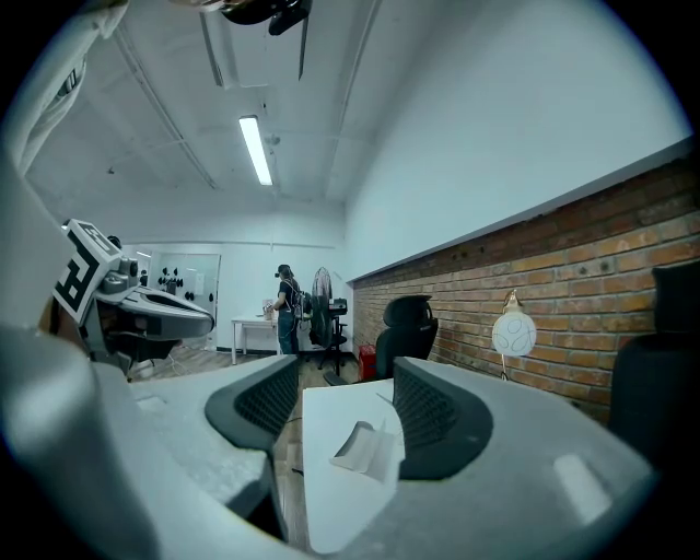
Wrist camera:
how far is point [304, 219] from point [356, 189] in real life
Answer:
4.1 feet
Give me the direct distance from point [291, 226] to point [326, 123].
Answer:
6.5 feet
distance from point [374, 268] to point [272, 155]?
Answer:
7.5 feet
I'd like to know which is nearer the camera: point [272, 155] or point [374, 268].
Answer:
point [374, 268]
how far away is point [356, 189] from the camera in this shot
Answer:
8.3 feet
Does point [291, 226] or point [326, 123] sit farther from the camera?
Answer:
point [291, 226]
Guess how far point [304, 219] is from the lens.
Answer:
10.6 feet
